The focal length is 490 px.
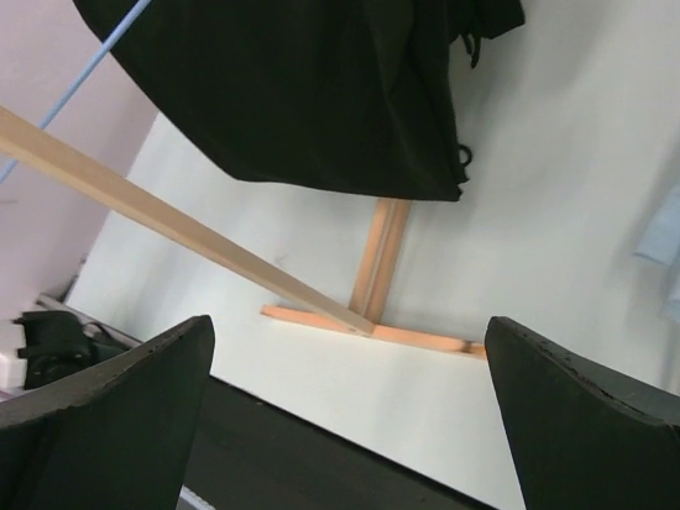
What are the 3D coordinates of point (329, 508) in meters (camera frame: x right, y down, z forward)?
(-0.010, 0.239, 0.446)

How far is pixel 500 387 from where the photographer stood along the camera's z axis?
13.6 cm

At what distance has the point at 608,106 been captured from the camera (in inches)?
17.84

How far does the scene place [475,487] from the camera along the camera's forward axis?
1.291 feet

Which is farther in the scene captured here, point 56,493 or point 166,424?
point 166,424

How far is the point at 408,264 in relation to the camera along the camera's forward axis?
0.50 meters

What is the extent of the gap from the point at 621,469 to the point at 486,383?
14.38 inches

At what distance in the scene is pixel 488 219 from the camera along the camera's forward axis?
475mm

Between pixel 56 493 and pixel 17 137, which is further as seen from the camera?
pixel 17 137

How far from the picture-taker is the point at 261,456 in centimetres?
50.4

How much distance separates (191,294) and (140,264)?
0.435 feet

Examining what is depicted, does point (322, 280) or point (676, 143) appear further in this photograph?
point (322, 280)

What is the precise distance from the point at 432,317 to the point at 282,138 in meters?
0.22

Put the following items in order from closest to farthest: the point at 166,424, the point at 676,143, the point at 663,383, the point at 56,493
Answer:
1. the point at 56,493
2. the point at 166,424
3. the point at 663,383
4. the point at 676,143

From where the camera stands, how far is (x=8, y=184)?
0.78 meters

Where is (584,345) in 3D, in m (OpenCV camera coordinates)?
(0.202, 0.075, 0.391)

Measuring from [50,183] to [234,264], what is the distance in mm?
672

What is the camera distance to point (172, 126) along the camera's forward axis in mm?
826

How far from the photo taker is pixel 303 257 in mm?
577

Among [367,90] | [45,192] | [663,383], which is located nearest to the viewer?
[367,90]

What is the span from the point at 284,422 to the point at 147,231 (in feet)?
1.32

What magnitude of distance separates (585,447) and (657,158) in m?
0.42

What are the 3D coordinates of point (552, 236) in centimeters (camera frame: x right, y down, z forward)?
(19.4, -1.7, 43.7)
